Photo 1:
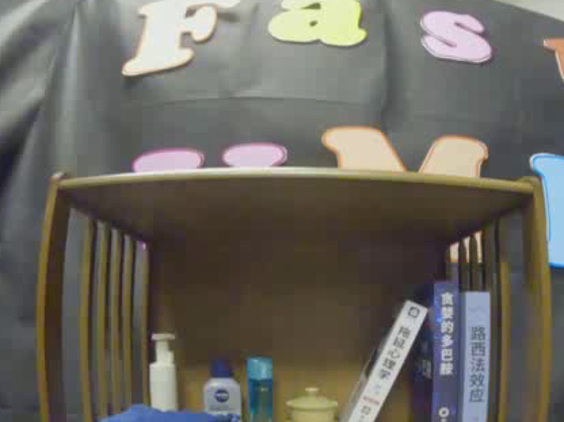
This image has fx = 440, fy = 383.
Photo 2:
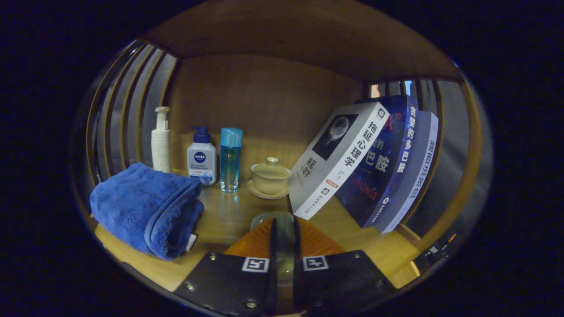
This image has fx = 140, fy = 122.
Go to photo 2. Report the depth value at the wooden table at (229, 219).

19.6 centimetres

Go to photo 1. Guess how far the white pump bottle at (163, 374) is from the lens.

63.8 centimetres

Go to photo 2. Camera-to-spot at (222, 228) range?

17.5 centimetres

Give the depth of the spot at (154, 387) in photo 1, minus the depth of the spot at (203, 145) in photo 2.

39.1 centimetres

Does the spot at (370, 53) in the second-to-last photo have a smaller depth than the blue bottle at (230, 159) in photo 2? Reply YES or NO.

NO

